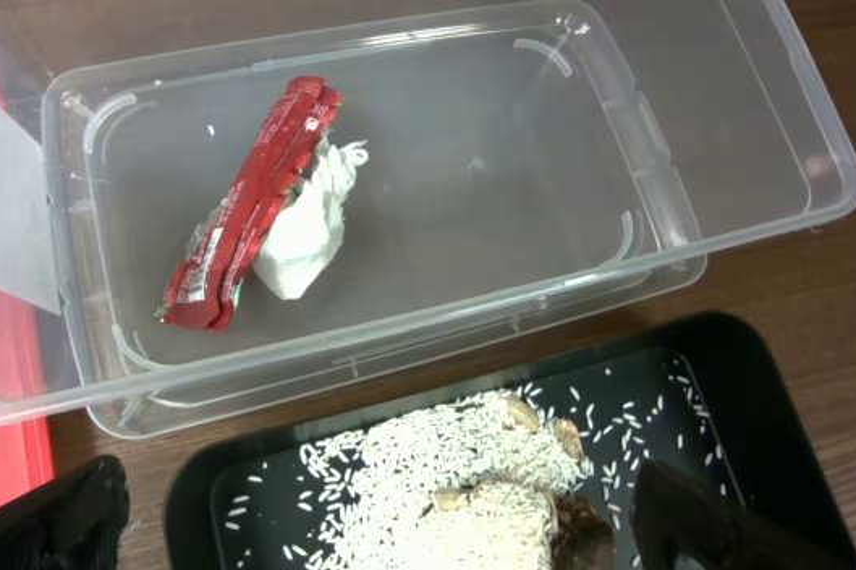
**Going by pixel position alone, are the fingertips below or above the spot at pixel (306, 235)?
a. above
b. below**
b

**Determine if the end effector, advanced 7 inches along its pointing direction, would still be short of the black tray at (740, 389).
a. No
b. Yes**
a

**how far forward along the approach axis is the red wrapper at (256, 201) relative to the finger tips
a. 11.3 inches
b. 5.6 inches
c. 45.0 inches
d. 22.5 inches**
b

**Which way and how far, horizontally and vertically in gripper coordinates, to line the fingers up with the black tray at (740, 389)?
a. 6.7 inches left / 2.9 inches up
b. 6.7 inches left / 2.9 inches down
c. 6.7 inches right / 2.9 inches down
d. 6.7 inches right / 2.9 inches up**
c

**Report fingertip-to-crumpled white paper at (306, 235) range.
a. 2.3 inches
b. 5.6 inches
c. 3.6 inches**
b

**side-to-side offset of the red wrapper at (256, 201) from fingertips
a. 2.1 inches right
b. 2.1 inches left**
b

